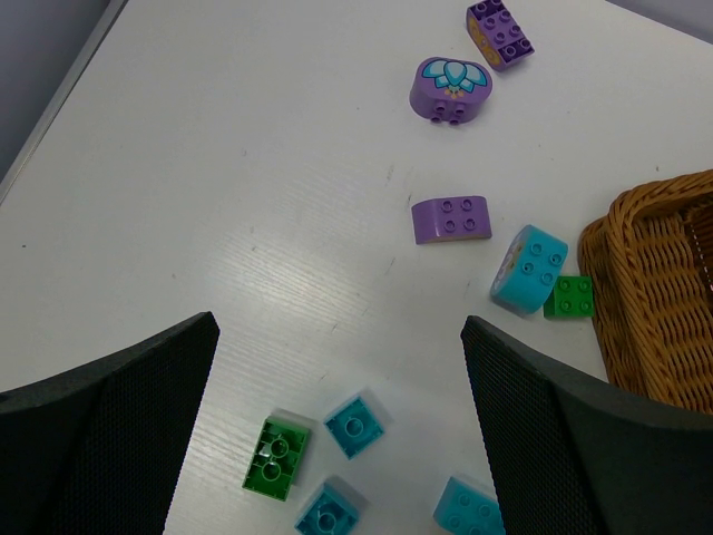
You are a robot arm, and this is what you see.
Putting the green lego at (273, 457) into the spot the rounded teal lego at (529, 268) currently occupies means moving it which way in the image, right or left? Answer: right
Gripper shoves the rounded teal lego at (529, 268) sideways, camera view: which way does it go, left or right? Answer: right
